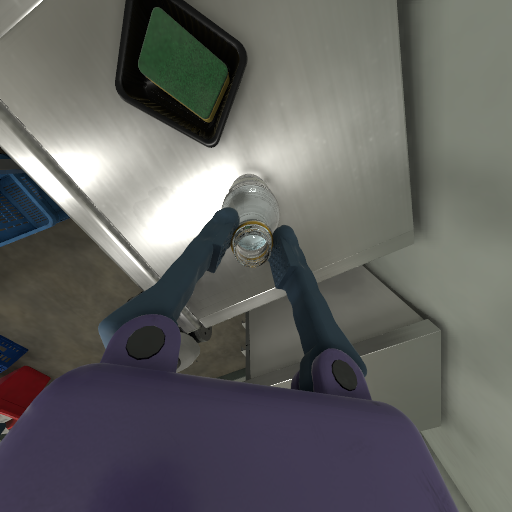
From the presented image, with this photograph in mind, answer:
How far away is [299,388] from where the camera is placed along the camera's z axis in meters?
0.07

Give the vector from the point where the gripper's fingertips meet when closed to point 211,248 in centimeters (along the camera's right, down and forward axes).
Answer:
(-2.1, 1.2, -4.0)

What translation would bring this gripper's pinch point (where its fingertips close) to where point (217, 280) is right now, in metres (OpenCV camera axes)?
(-0.085, 0.071, 0.279)

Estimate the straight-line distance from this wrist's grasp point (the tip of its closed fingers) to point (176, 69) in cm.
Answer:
25.2

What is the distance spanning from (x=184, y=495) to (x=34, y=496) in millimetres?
19

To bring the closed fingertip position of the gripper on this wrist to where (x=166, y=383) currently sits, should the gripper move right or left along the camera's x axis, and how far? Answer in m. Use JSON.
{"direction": "left", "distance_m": 0.016}

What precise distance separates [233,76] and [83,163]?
27.1 centimetres

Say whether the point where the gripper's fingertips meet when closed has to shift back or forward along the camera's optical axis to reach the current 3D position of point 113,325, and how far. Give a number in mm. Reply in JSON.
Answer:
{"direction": "back", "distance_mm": 81}

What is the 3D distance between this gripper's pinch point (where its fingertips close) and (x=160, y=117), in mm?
242

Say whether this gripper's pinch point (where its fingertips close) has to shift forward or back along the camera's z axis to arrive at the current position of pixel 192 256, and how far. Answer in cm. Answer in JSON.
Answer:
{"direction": "back", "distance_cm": 4.9}

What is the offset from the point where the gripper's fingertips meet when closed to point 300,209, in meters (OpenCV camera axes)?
(0.087, -0.073, 0.215)

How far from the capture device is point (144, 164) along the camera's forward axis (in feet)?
0.99

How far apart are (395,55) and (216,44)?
9.75 inches

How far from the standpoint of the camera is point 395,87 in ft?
0.90

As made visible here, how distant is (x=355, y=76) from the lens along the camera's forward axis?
0.869 ft

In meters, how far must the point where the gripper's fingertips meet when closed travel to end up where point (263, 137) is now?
0.24

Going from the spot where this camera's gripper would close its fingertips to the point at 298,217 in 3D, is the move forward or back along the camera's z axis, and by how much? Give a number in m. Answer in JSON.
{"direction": "forward", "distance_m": 0.222}

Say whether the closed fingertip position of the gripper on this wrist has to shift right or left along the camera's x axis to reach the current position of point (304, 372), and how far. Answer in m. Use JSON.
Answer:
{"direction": "right", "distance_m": 0.021}

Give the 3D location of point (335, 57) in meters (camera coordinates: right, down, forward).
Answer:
(0.111, -0.277, 0.255)

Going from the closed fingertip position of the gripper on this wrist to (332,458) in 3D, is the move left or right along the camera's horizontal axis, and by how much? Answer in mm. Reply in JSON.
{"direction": "right", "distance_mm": 17}
